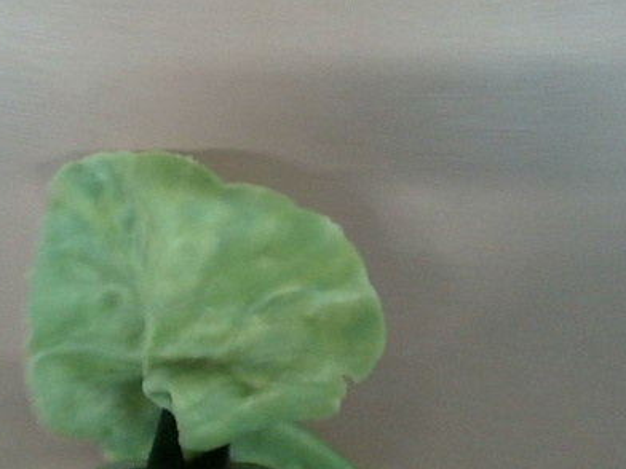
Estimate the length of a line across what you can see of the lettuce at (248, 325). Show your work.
Actual size ≈ 8.2 cm
Opposite edges: (30, 283), (380, 351)
Size in the image = √((380 - 30)² + (351 - 283)²) = 357 px
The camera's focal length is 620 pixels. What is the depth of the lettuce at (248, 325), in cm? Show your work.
Distance from the camera = focal length × actual size / size in the image = 620 × 8.2 / 357 = 14.2 cm
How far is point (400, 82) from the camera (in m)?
0.155
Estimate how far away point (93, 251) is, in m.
0.139
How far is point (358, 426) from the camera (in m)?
0.175
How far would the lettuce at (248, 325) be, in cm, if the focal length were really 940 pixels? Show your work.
Distance from the camera = focal length × actual size / size in the image = 940 × 8.2 / 357 = 21.6 cm
